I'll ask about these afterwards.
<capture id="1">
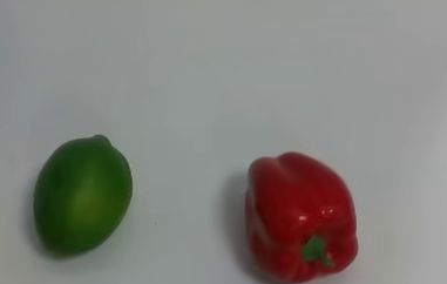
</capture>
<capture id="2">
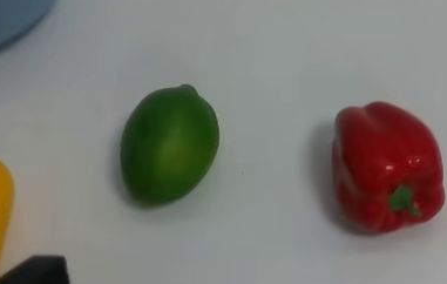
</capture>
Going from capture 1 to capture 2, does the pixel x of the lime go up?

yes

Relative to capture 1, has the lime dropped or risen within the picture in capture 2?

risen

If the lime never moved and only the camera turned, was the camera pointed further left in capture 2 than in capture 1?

yes

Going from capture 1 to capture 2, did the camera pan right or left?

left

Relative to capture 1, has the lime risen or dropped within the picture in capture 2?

risen

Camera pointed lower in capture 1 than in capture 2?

no

